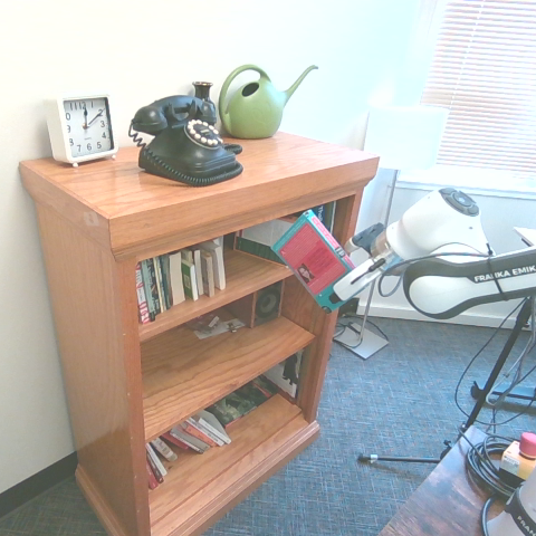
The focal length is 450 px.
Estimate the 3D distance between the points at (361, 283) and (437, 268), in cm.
15.5
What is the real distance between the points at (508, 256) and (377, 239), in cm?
24.0
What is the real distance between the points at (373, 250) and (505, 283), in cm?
24.5
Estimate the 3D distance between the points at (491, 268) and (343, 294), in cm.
26.5
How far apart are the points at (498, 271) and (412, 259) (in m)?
0.178
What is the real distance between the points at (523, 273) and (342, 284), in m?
0.294
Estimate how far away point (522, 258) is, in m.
0.595
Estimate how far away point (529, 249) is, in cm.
60.0
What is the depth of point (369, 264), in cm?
82.7
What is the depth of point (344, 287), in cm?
83.3
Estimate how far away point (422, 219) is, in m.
0.735
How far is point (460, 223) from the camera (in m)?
0.706
